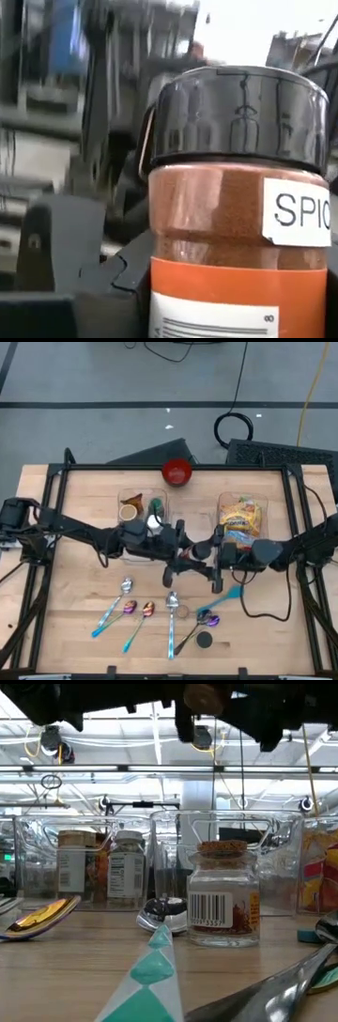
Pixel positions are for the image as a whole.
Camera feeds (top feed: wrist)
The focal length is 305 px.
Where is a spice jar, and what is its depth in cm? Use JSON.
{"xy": [238, 216], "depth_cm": 6.0}
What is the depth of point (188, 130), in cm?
6.8
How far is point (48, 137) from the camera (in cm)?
79.4
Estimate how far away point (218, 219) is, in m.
0.060
